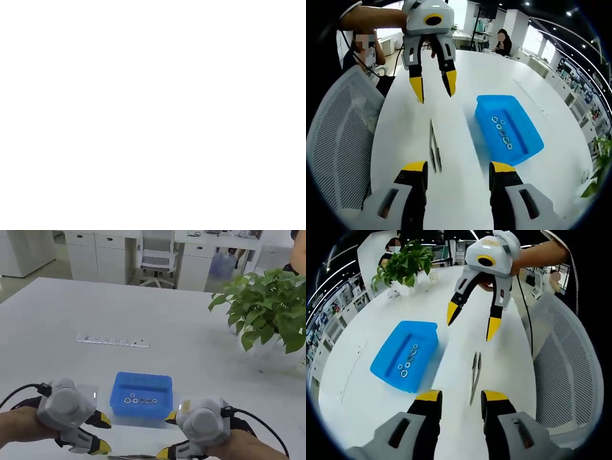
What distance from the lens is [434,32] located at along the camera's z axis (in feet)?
0.411

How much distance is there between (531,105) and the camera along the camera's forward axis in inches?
13.31

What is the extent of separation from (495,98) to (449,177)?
8.11 inches

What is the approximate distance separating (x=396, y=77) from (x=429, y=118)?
27.4 centimetres

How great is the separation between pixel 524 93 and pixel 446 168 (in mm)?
441

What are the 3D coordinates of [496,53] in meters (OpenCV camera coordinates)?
(0.785, -1.374, 1.778)

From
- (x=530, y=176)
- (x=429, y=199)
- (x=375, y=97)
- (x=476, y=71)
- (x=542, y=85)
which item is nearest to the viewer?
(x=429, y=199)

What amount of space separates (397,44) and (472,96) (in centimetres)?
474.9

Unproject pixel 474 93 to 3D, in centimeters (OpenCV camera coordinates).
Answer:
(4.8, -7.5, 31.9)

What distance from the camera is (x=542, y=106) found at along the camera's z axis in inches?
14.07

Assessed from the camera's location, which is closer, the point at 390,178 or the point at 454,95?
the point at 390,178

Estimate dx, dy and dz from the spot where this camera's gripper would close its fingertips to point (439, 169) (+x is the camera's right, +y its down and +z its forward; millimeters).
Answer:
(-42, 34, 39)

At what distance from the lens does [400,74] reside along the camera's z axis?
35.2cm

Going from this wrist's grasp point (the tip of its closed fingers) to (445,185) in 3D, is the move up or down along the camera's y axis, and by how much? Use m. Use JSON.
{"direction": "down", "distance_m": 0.057}

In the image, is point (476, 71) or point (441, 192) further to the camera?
point (476, 71)

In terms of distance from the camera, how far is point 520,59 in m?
2.461

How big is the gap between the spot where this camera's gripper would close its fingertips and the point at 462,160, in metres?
0.061

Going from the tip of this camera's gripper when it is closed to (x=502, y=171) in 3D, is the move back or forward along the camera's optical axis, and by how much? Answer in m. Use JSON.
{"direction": "back", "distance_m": 0.047}

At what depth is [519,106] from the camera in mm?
235

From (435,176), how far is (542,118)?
406 millimetres

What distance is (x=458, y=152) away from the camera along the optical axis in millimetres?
192

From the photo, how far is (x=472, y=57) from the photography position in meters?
0.579

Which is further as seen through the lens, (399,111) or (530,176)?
(399,111)

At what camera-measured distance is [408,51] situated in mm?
127

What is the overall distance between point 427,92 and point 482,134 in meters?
0.201

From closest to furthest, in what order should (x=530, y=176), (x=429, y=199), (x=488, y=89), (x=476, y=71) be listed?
(x=429, y=199), (x=530, y=176), (x=488, y=89), (x=476, y=71)

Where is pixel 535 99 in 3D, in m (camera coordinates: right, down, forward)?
(0.354, -0.083, 0.377)
